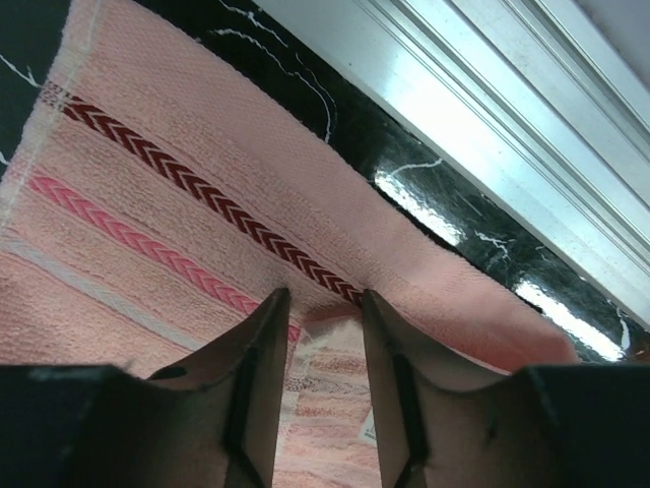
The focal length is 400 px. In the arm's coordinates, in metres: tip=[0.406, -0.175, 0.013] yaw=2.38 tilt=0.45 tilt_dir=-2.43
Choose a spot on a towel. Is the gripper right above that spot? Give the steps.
Towel: at (168, 197)
Going straight down, the gripper lands at: (324, 296)
Error right in the picture ~ -0.051 m
Error up in the picture ~ 0.041 m
Picture right, in the arm's axes = (cos(yaw), sin(yaw)) = (cos(2.38), sin(2.38)) = (-0.724, 0.690)
Picture up, in the arm's axes = (-sin(yaw), cos(yaw)) = (-0.690, -0.724)
Move = error right * picture right + error up * picture up = -0.051 * (-0.724, 0.690) + 0.041 * (-0.690, -0.724) = (0.009, -0.065) m
Goal = tip + move = (0.406, -0.175) + (0.009, -0.065) = (0.415, -0.240) m
Length of the move = sqrt(0.009**2 + (-0.065)**2) = 0.066 m
Lined up (within 0.02 m)? 0.066 >= 0.02, so no
